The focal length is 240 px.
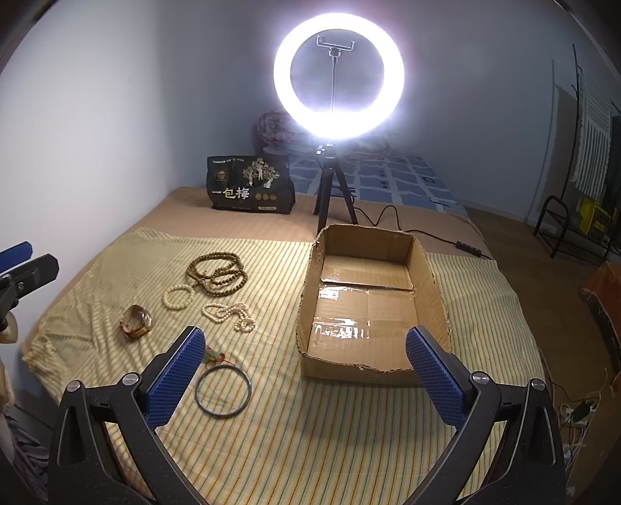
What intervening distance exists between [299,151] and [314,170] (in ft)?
1.086

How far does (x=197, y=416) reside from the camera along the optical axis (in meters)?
0.204

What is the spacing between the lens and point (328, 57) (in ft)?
1.100

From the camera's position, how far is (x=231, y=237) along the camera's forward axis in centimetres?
50.2

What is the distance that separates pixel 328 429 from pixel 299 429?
0.031 metres

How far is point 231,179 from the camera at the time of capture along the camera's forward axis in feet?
1.882

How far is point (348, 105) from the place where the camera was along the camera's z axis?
0.370 meters

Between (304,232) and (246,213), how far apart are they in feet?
0.579

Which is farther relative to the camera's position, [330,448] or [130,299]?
[130,299]

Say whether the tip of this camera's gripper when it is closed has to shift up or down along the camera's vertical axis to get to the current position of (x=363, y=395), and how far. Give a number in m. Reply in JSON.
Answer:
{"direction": "down", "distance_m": 0.120}

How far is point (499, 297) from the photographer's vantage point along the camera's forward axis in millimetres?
322

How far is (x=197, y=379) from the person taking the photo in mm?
243

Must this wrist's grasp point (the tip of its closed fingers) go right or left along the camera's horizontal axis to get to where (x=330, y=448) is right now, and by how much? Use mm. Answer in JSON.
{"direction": "right", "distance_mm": 25}

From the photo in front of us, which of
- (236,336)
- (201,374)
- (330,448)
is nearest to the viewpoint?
(330,448)

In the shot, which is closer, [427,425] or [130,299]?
[427,425]

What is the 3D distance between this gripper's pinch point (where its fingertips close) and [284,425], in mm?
161

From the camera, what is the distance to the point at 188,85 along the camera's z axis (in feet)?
2.204

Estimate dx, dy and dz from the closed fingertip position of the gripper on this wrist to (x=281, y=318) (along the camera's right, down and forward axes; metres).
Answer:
(-0.034, 0.049, 0.196)

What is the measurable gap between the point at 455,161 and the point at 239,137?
1503 mm

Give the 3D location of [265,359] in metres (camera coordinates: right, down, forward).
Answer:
(-0.049, 0.126, 0.274)

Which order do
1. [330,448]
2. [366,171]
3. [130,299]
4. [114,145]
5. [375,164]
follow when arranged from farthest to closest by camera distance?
1. [375,164]
2. [366,171]
3. [114,145]
4. [130,299]
5. [330,448]

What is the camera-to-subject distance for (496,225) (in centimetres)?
126.6

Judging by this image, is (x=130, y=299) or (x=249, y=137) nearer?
(x=130, y=299)

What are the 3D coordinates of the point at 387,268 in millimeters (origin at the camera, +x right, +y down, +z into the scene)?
(144, 21, 397)

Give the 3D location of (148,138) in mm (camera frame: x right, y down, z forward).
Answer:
(-495, -374, 570)

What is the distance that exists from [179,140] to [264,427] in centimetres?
90.4

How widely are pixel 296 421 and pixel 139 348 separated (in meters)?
0.242
